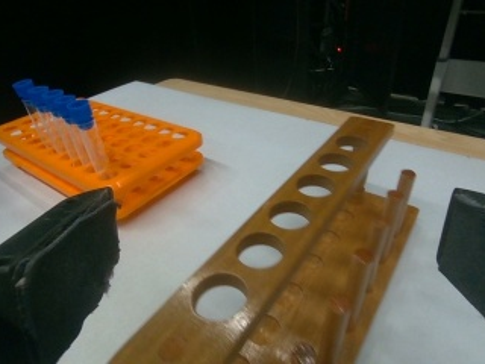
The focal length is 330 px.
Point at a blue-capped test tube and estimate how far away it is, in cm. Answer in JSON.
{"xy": [79, 109], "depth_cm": 24.4}
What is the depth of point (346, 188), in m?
0.189
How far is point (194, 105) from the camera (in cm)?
54.4
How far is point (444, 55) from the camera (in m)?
1.419
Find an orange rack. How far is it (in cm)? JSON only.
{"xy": [155, 156], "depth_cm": 31.1}
